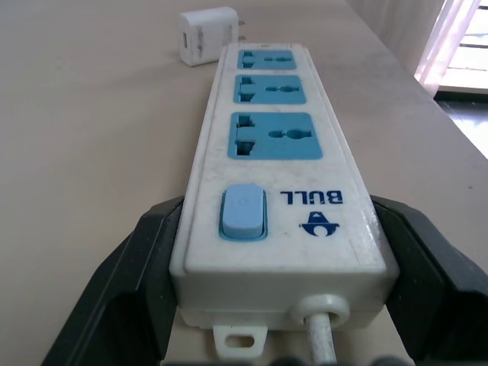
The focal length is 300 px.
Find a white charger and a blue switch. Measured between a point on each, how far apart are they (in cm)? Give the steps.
White charger: at (207, 30), depth ≈ 23.4 cm
Blue switch: at (242, 219), depth ≈ 8.0 cm
Difference across the image ≈ 13.3 cm
Depth difference = 23.4 - 8.0 = 15.4 cm
Straight-line distance = √(difference across the image² + depth difference²) = √(13.3² + 15.4²) = 20.3 cm
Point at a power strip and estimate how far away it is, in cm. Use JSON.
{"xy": [282, 248], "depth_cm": 7.7}
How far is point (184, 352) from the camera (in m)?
0.089
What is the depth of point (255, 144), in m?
0.111
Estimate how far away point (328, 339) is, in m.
0.075
